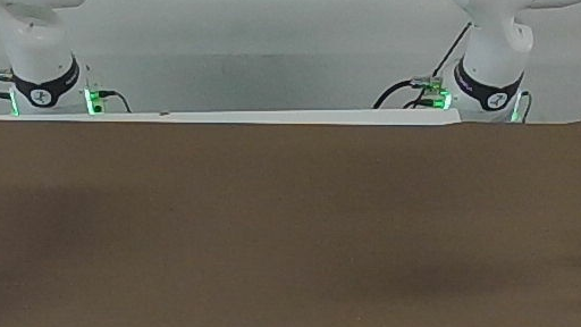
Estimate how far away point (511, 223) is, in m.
1.114
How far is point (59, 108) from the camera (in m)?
1.292
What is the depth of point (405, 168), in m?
1.188
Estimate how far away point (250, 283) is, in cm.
104.7
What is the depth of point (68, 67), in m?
1.264
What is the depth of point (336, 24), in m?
1.822
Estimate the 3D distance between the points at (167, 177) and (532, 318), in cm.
61.4
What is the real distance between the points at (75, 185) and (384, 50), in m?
1.077
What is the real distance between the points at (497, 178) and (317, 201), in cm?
30.8
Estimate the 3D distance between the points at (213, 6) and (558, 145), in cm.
94.5
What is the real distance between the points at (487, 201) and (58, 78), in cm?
78.2
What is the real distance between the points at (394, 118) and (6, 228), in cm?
69.3
